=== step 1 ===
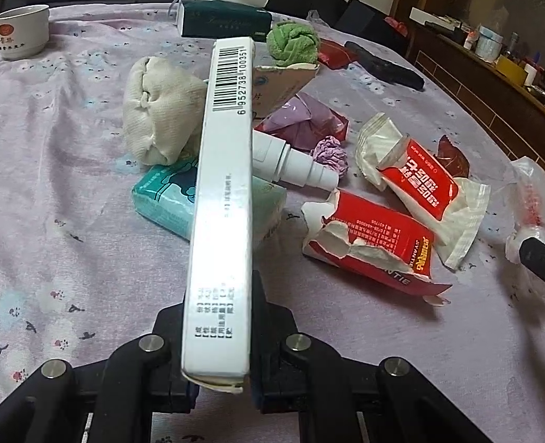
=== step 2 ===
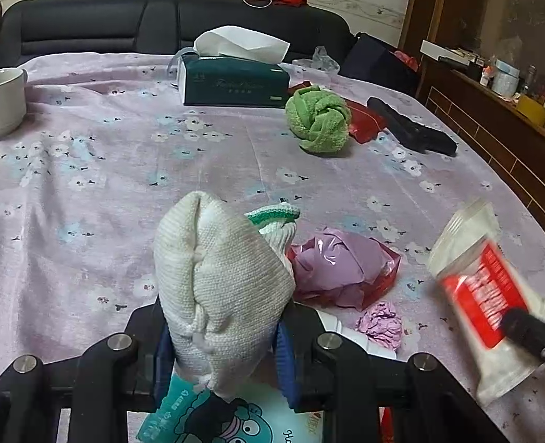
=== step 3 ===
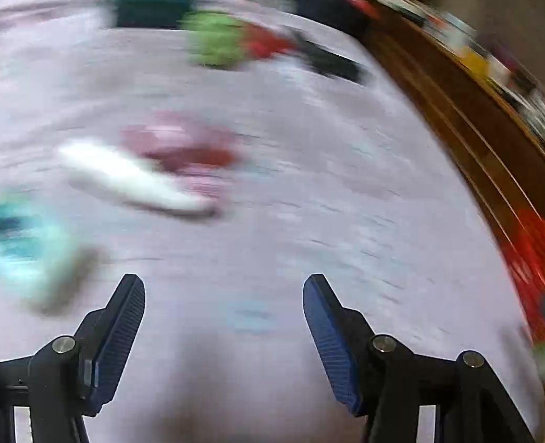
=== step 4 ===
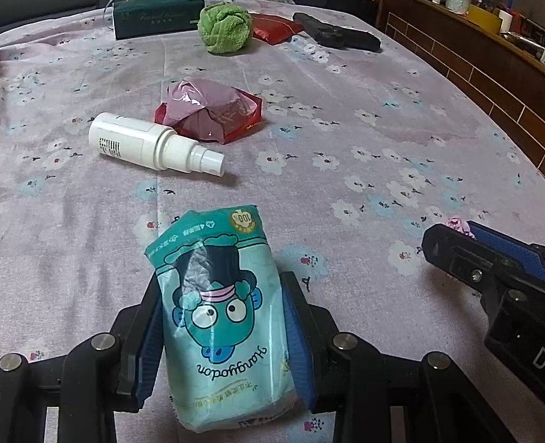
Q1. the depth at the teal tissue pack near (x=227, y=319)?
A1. Approximately 9.8 centimeters.

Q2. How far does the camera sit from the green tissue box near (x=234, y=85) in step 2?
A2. Approximately 38.8 centimeters.

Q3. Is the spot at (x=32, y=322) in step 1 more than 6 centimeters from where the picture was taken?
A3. Yes.

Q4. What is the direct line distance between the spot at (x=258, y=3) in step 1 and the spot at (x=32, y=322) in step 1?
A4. Approximately 53.0 centimeters.

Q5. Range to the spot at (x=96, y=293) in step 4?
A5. Approximately 13.7 centimeters.

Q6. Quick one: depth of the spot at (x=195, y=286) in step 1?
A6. Approximately 7.1 centimeters.

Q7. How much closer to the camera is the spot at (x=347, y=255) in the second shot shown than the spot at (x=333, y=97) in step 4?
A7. 12.6 centimeters.

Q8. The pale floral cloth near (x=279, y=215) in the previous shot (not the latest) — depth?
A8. Approximately 24.6 centimeters.

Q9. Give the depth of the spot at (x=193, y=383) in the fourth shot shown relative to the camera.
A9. Approximately 8.9 centimeters.

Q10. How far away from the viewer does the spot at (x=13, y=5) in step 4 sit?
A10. Approximately 89.2 centimeters.

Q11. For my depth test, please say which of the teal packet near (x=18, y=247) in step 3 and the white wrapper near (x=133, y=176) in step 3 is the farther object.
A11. The white wrapper.

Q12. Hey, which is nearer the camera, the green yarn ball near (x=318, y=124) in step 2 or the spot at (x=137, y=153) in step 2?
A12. The spot at (x=137, y=153) in step 2.

